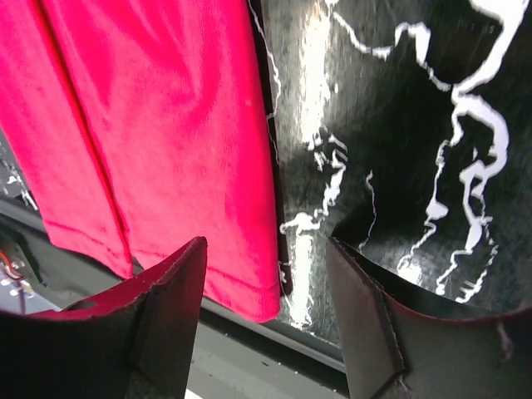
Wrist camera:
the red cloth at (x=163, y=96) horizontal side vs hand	Left
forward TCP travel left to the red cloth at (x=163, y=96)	55 millimetres
